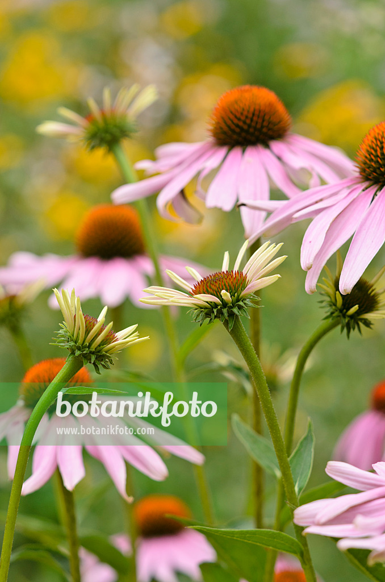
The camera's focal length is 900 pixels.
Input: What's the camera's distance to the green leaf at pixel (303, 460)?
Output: Around 0.328m.
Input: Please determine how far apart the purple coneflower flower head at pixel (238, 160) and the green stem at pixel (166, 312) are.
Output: Around 0.079m.
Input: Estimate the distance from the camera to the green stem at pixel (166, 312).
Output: Around 0.426m.
